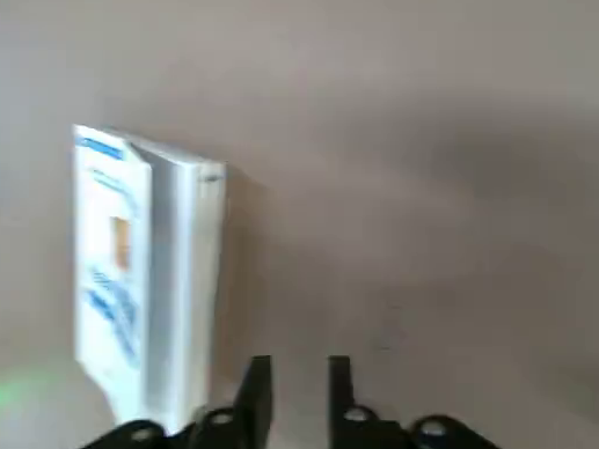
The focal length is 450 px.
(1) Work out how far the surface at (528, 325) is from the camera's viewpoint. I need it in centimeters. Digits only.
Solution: 21.6
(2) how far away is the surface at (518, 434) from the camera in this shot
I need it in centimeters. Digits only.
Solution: 22.7
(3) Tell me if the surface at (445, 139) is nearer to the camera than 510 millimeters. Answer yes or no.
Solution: yes
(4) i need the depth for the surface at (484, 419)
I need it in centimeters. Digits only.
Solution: 23.7
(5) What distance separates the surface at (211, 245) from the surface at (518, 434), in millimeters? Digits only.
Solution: 236
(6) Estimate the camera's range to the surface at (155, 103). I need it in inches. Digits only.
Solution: 14.0
